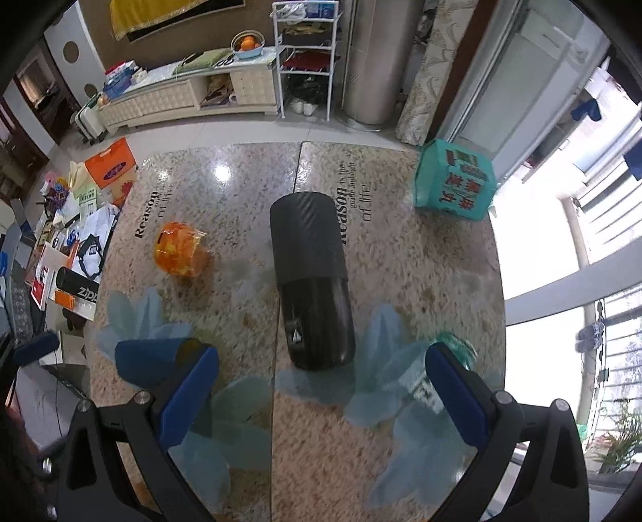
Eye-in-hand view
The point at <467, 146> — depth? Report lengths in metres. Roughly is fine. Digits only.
1.23

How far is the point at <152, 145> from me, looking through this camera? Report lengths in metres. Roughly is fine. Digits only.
1.30

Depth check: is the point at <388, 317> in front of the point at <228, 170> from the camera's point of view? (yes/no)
yes

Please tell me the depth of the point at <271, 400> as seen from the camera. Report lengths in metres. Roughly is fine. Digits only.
0.25

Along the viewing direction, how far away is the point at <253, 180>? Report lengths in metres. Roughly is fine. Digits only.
0.34

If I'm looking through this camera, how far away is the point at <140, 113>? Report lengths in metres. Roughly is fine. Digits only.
1.22

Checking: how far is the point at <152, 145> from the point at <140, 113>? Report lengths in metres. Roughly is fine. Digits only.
0.39

